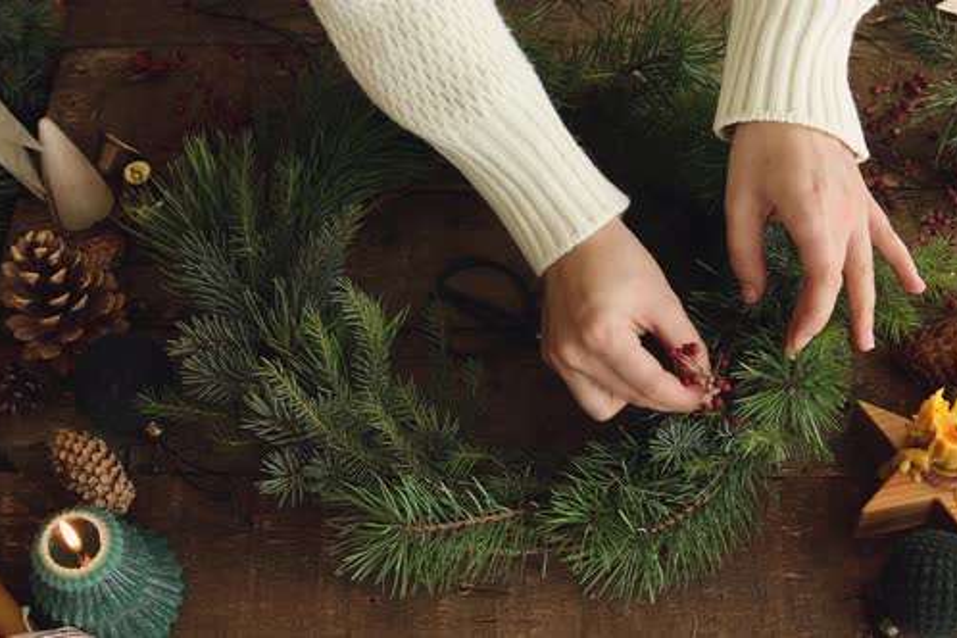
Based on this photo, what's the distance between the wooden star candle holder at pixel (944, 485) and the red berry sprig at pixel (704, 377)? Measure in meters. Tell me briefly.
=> About 0.20 metres apart.
